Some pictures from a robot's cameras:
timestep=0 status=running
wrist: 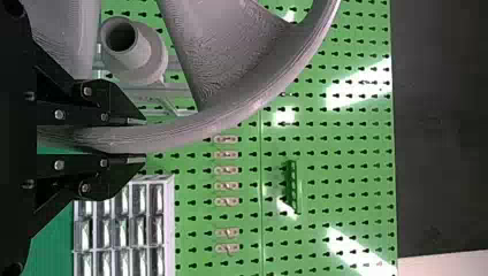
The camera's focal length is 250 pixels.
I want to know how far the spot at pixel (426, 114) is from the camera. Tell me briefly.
Close to 1010 mm.
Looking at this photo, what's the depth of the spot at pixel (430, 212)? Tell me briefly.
The camera is 1013 mm from the spot at pixel (430, 212).
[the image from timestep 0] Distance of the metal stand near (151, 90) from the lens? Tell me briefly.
The camera is 377 mm from the metal stand near (151, 90).
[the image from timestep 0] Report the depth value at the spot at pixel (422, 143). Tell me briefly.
It's roughly 1007 mm from the lens.
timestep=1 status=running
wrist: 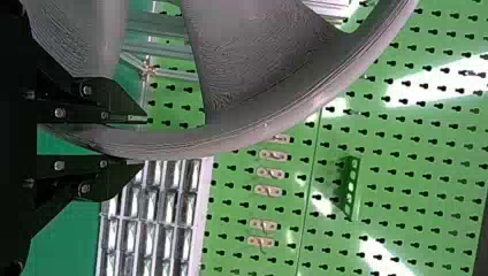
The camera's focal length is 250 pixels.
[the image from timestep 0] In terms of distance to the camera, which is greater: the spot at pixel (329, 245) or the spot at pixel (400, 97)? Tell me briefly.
The more distant is the spot at pixel (400, 97).
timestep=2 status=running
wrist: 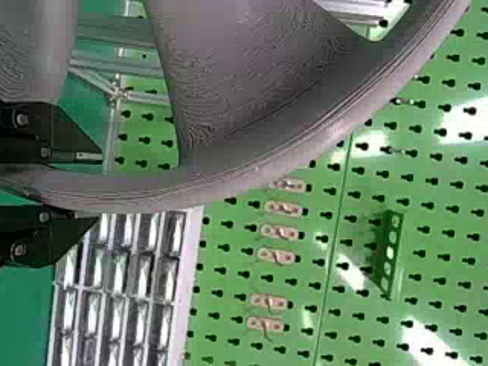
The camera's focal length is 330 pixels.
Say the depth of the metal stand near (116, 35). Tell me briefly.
Looks like 287 mm.
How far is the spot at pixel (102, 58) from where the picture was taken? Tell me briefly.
446 mm, roughly.
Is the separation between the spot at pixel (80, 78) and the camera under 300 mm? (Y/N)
N
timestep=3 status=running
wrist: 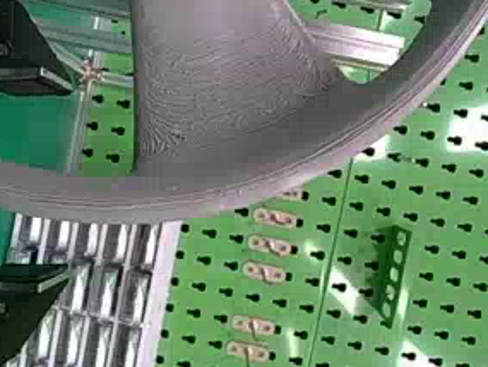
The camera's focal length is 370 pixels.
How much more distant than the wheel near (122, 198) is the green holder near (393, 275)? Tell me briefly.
Roughly 517 mm.
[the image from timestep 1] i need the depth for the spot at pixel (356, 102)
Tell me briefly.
Estimated at 687 mm.
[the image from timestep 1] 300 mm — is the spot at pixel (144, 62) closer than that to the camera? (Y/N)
N
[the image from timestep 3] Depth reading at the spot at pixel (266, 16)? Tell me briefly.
Its depth is about 144 mm.
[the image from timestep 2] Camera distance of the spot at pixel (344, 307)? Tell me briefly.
The spot at pixel (344, 307) sits about 689 mm away.
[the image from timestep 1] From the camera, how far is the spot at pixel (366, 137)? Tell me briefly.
I'd estimate 691 mm.
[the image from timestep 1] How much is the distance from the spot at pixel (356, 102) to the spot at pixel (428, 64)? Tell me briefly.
Around 226 mm.
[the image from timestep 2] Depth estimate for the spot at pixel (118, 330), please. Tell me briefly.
It's 545 mm away.
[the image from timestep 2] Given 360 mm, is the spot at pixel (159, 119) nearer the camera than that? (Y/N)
N
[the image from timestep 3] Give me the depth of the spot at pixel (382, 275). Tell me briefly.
It's roughly 664 mm from the lens.
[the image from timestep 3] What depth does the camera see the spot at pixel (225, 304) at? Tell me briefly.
About 672 mm.
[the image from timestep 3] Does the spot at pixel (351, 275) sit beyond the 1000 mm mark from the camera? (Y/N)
N
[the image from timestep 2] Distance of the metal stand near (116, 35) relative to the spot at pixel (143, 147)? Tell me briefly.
421 mm
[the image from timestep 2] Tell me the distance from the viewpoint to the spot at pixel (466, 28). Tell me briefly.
The camera is 665 mm from the spot at pixel (466, 28).
